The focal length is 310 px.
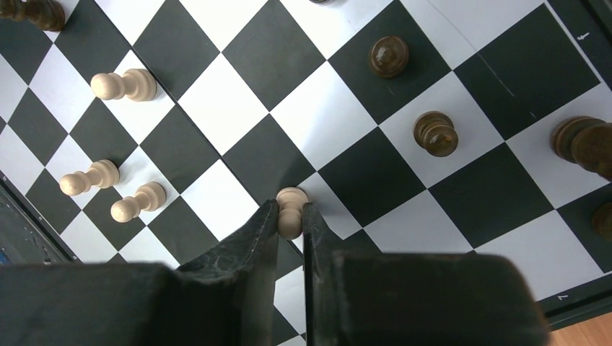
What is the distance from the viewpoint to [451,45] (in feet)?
0.388

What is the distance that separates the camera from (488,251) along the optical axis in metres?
0.138

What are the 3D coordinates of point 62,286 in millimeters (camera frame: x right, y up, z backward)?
(-25, -12, -32)

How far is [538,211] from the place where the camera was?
0.127 m

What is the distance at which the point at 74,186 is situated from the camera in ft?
0.516

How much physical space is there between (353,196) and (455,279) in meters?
0.114

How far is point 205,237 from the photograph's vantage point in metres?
0.177

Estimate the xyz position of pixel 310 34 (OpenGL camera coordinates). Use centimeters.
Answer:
(0.3, 5.8, -13.0)

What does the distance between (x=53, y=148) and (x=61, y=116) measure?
0.079 feet

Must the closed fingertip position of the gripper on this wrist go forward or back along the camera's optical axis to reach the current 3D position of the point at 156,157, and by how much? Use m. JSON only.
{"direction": "forward", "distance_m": 0.021}

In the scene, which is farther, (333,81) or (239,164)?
(239,164)

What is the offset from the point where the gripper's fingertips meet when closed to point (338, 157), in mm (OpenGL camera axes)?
(22, 24, 7)

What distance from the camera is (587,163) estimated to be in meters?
0.100

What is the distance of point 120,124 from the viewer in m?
0.170

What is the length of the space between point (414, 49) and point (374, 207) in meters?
0.070

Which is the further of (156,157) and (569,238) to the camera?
(156,157)

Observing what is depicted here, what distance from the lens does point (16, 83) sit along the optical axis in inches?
7.18

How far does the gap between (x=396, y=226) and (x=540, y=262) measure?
0.204ft

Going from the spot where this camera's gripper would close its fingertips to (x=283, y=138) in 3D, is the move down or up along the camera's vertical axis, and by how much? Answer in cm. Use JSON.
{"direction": "up", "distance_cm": 3.3}

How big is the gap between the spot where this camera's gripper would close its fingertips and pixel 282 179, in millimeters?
15

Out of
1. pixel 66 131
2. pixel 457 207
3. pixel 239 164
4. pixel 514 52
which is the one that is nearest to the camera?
pixel 514 52

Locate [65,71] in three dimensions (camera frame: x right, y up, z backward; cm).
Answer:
(-13.2, 5.6, -17.0)

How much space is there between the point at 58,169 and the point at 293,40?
0.171 metres

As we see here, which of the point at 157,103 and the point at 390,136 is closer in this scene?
the point at 390,136

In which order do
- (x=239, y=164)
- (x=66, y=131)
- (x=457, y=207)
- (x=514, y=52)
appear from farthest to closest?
(x=66, y=131)
(x=239, y=164)
(x=457, y=207)
(x=514, y=52)

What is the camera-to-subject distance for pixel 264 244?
9.4 cm

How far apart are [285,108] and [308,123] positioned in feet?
0.042
